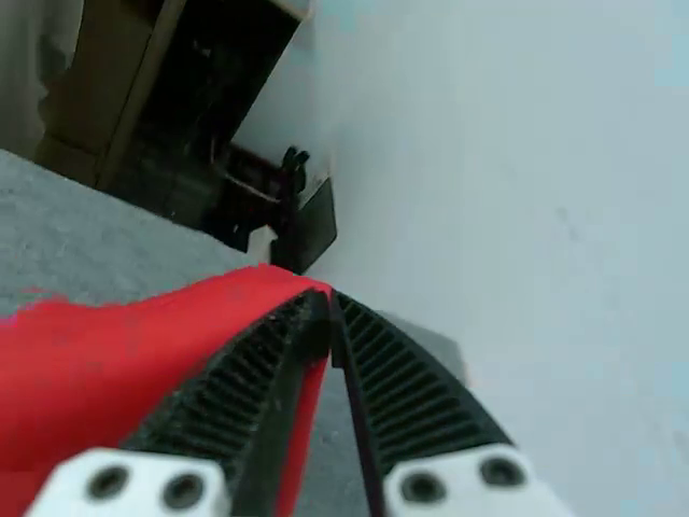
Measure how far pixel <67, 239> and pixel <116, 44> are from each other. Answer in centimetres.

Close to 63.0 cm.

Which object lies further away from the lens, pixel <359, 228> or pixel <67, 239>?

Pixel <359, 228> is more distant.

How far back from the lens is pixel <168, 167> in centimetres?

It's roughly 146.5 cm from the lens.

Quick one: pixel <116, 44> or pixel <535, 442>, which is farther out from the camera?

Pixel <116, 44> is further.

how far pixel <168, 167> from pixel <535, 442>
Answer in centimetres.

125.0 cm or so.

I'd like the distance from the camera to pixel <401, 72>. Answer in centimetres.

Its depth is about 116.2 cm.

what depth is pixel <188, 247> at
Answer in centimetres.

Roughly 54.0 cm from the viewpoint.

